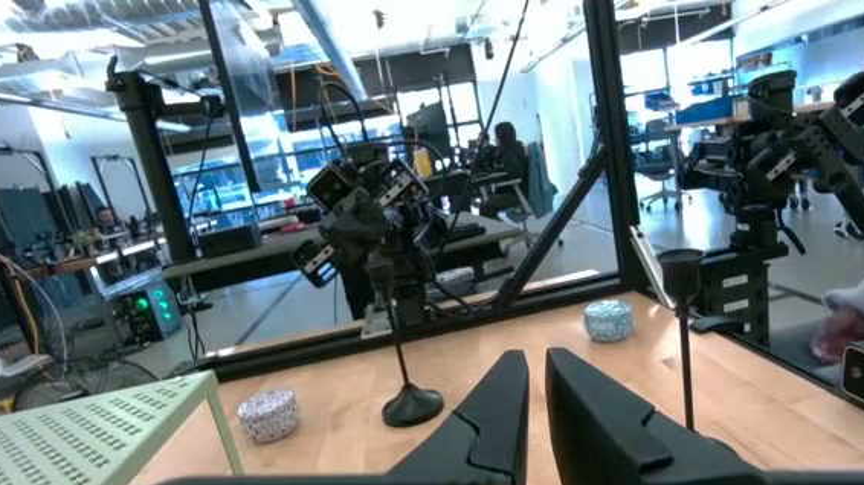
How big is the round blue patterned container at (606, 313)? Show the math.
True size ~ 5.9 cm
Opposite edges: (585, 321), (632, 321)
Size in pixels = 632 - 585 = 47 px
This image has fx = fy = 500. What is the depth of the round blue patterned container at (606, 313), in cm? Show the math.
Distance = focal length * true size / size in pixels = 500 * 5.9 / 47 = 62.8 cm
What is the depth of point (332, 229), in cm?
53.1
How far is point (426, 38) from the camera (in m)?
4.454
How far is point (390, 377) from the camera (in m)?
0.638
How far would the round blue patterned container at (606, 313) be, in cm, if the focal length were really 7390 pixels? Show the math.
Distance = focal length * true size / size in pixels = 7390 * 5.9 / 47 = 927.7 cm
